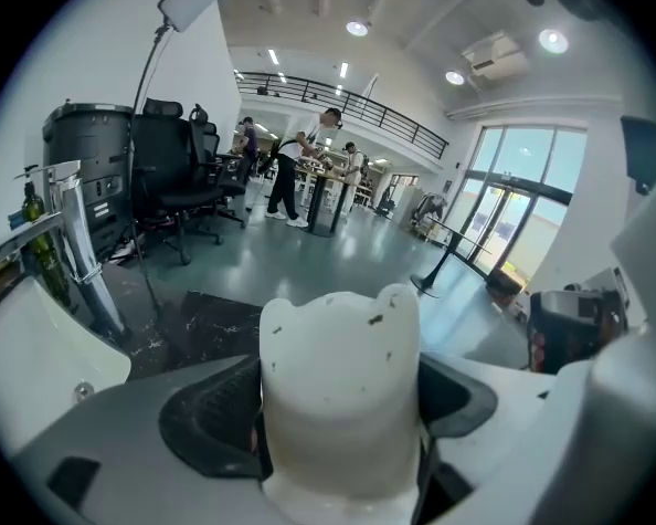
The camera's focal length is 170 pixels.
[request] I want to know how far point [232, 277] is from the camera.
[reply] Close to 1.046 meters.
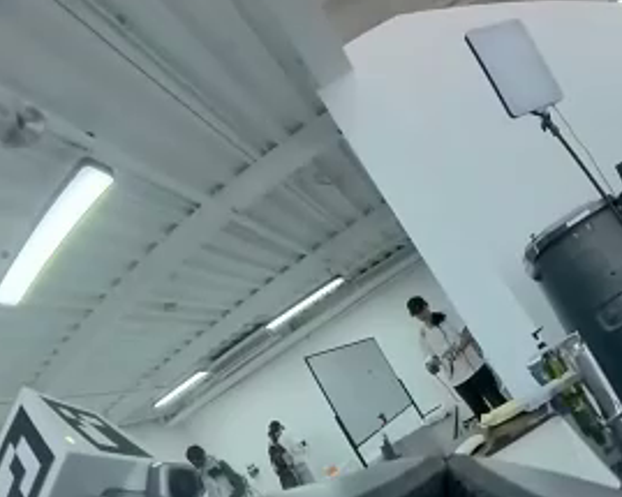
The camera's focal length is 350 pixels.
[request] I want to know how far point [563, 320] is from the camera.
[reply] Close to 1.378 meters.
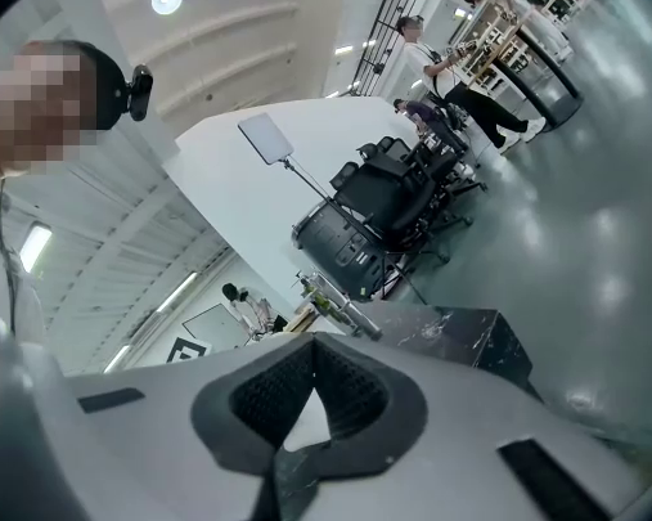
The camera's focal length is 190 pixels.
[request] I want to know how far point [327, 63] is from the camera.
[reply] Close to 5.068 meters.
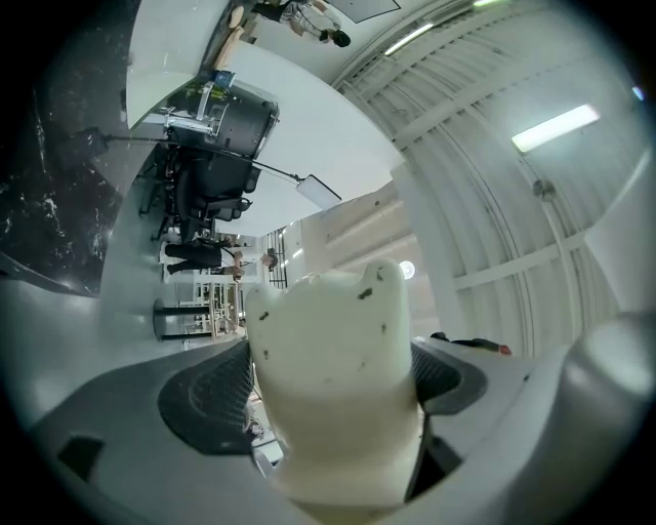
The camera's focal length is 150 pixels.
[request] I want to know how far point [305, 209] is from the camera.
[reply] Close to 3.475 meters.
